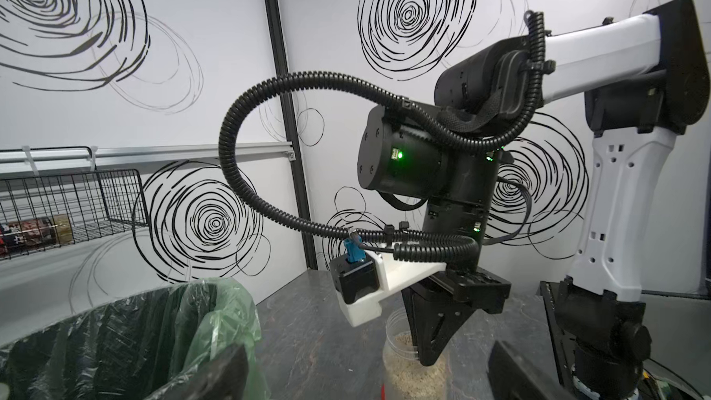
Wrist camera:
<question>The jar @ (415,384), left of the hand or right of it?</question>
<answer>Pretty sure it's right.</answer>
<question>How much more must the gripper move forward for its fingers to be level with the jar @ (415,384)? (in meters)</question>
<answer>The jar @ (415,384): 0.103 meters.</answer>
